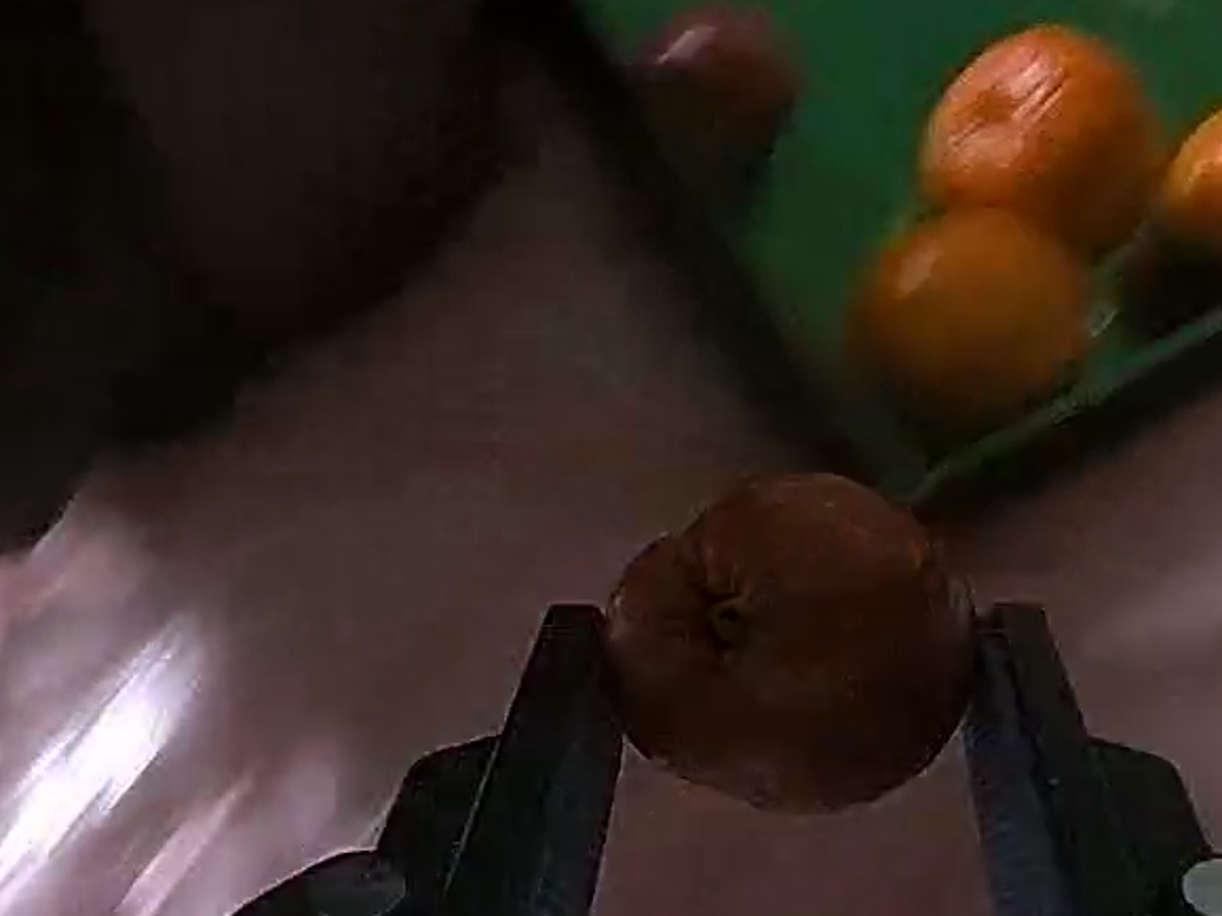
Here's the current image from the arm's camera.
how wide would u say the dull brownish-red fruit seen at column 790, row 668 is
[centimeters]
Probably around 3.1 centimeters.
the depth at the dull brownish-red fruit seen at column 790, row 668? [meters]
It's about 0.100 meters away.
